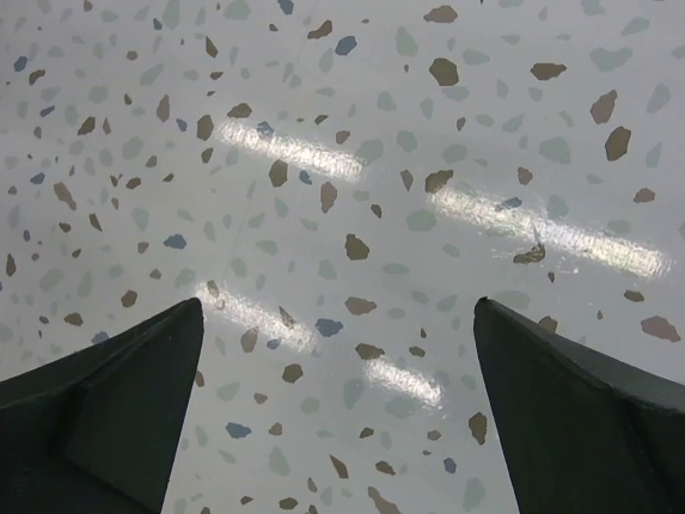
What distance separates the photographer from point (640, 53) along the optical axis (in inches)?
10.64

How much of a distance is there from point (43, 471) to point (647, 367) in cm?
29.6

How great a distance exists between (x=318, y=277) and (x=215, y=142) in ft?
0.420

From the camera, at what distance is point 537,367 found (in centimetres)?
10.3

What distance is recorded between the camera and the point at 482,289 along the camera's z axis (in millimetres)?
292

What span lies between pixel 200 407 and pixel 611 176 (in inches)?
12.39

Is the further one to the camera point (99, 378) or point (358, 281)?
point (358, 281)

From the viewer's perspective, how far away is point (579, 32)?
280 mm

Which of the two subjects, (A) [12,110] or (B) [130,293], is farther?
(A) [12,110]

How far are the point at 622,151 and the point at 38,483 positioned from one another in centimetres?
30.6

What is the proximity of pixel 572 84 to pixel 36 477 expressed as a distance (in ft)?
1.022

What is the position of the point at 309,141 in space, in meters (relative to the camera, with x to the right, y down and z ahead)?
(-0.023, -0.080, 0.327)

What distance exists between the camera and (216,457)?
0.340 m

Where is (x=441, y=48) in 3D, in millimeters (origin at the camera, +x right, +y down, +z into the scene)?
(64, -135, 302)

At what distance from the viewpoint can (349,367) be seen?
31.5cm

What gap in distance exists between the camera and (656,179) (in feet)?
0.875

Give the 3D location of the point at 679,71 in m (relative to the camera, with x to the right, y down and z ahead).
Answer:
(0.192, -0.106, 0.265)

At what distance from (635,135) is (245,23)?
0.891ft

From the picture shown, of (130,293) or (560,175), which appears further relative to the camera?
(130,293)

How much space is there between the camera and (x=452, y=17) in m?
0.301

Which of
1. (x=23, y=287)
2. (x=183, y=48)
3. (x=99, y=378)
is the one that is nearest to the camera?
(x=99, y=378)

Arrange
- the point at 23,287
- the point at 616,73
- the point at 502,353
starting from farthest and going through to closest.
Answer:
the point at 23,287
the point at 616,73
the point at 502,353

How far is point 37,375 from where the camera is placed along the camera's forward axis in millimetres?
87
